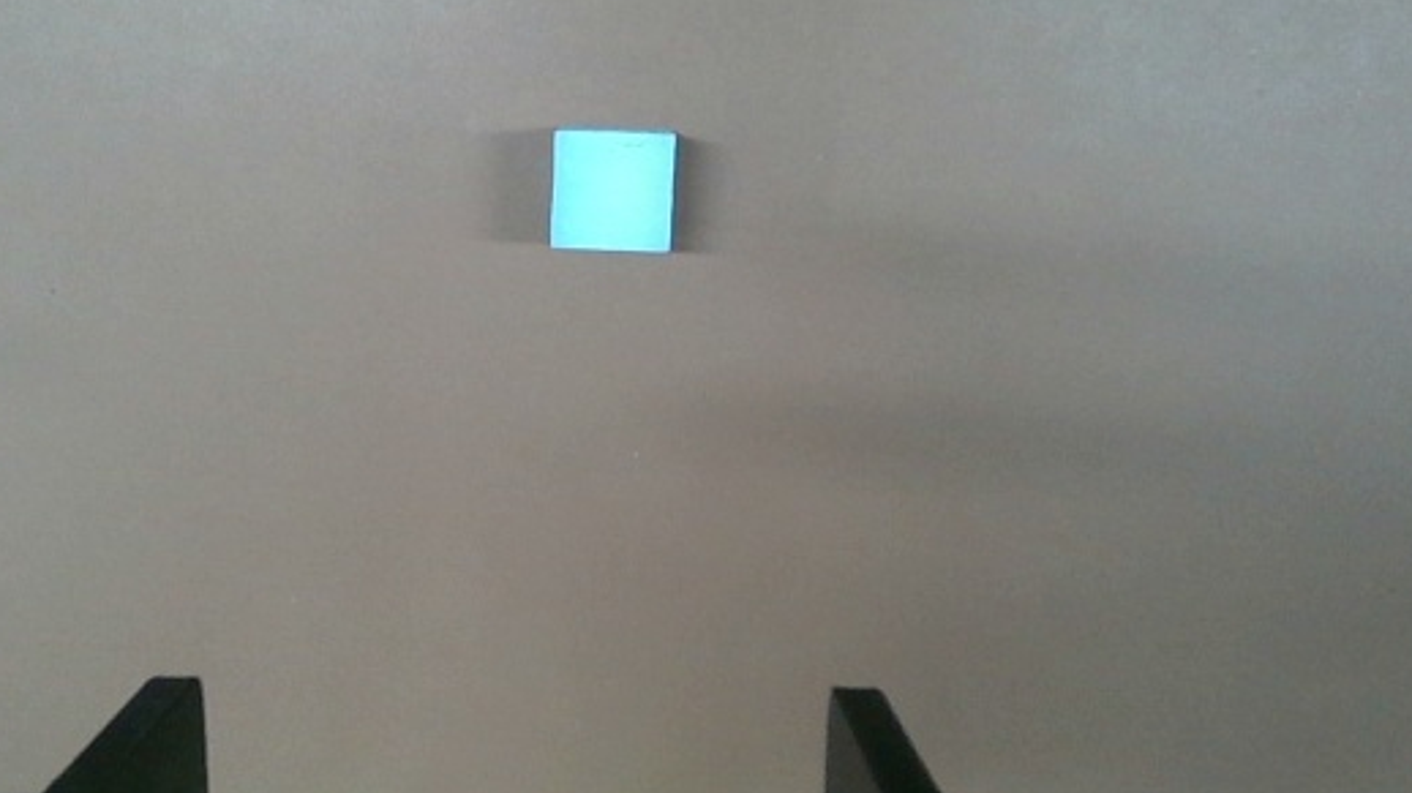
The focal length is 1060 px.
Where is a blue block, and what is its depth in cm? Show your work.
Pixel: (609, 173)
Edges: (554, 192), (671, 192)
Size in the image = 671 − 554 = 117 px
Physical size ≈ 5.9 cm
Depth = focal length × physical size ÷ size in the image = 1060 × 5.9 ÷ 117 = 53.5 cm
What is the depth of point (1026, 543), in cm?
63.1
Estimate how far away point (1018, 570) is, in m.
0.635
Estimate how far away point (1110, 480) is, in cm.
62.1
